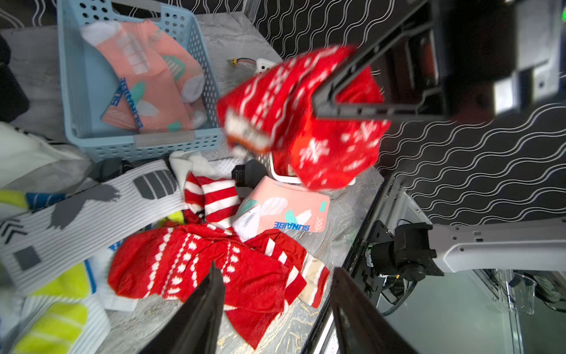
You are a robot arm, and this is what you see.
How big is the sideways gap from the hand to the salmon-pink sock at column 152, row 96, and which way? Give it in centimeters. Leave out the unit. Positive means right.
-21.2
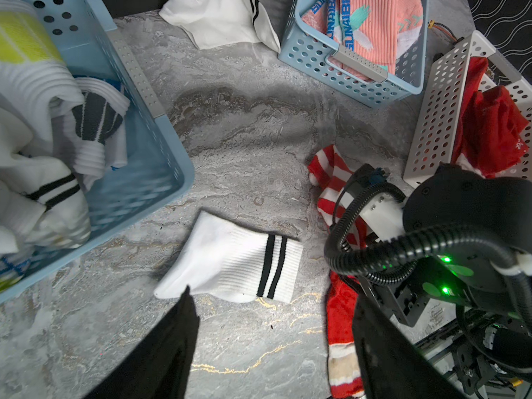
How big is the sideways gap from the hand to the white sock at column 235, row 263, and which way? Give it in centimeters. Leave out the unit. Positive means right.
-4.8
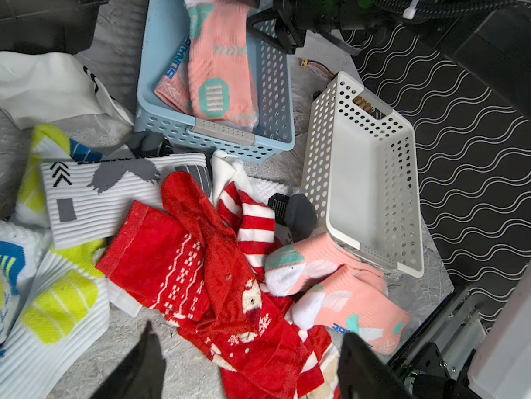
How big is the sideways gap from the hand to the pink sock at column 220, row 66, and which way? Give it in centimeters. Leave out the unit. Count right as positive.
-4.6
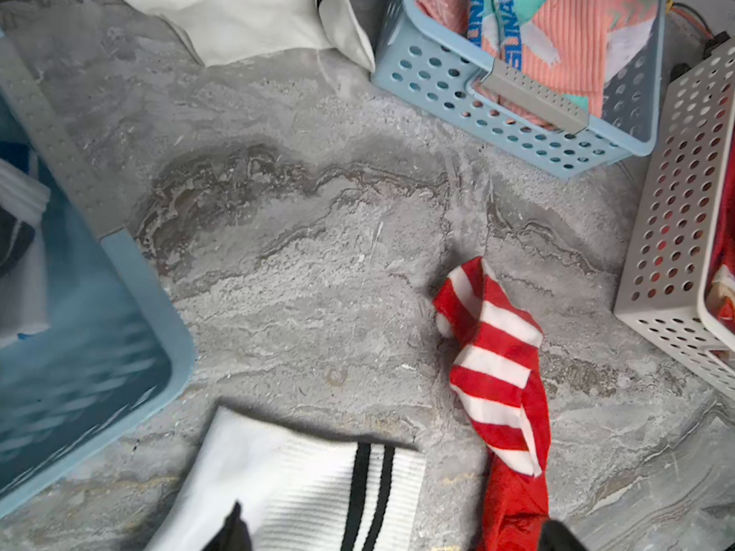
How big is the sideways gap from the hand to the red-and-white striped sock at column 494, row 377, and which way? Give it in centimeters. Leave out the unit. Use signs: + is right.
6.6
